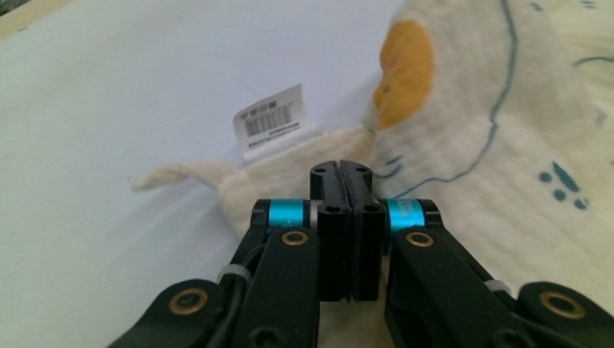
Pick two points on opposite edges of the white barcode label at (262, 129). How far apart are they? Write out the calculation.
Actual size ≈ 3.1 cm
Edges: (238, 140), (304, 111)
Size in pixels = √((304 - 238)² + (140 - 111)²) = 72 px
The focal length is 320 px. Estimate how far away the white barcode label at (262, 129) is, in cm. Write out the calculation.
Distance from the camera = focal length × actual size / size in pixels = 320 × 3.1 / 72 = 13.8 cm
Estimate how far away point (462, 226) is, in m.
0.089
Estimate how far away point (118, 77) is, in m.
0.162
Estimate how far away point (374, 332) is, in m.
0.091
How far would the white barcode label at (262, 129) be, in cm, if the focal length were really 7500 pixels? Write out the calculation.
Distance from the camera = focal length × actual size / size in pixels = 7500 × 3.1 / 72 = 322.9 cm
